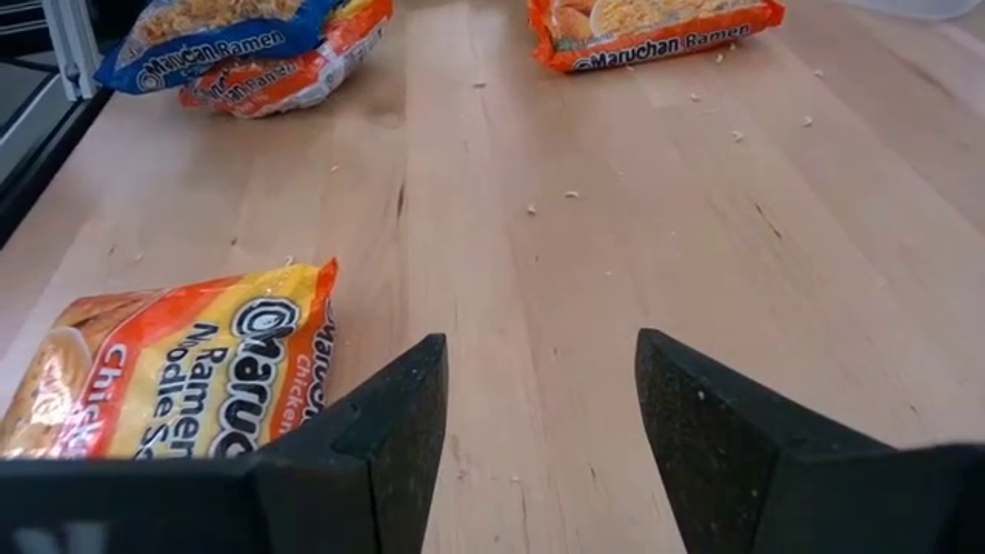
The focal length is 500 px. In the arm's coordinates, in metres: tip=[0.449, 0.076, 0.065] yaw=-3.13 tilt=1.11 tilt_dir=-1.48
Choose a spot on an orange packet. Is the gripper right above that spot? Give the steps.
Orange packet: pixel (170, 377)
Where the gripper would land: (562, 483)
Gap right in the picture: about -0.115 m
Gap up in the picture: about 0.020 m
Picture right, in the arm's axes = (cos(yaw), sin(yaw)) = (cos(-3.13), sin(-3.13)) = (-1.000, -0.012)
Picture up, in the arm's axes = (-sin(yaw), cos(yaw)) = (0.012, -1.000)
Move = gap right * picture right + gap up * picture up = -0.115 * (-1.000, -0.012) + 0.020 * (0.012, -1.000) = (0.115, -0.019) m
Goal = tip + move = (0.449, 0.076) + (0.115, -0.019) = (0.564, 0.057) m
Distance to move = sqrt(0.115^2 + (-0.019)^2) = 0.117 m
Lined up (within 0.02 m)? 0.117 >= 0.02, so no
